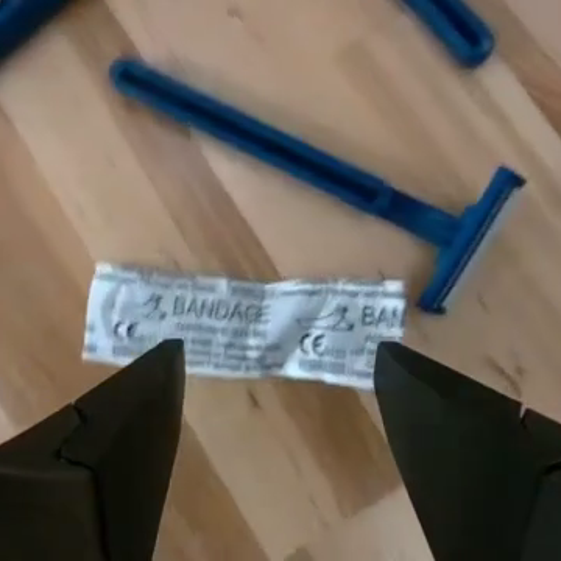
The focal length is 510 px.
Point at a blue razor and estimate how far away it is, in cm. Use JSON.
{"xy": [328, 179], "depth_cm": 13.8}
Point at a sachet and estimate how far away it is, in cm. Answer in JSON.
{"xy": [248, 326], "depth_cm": 14.0}
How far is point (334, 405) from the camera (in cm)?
13.9
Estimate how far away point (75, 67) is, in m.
0.15
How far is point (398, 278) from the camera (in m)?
0.14
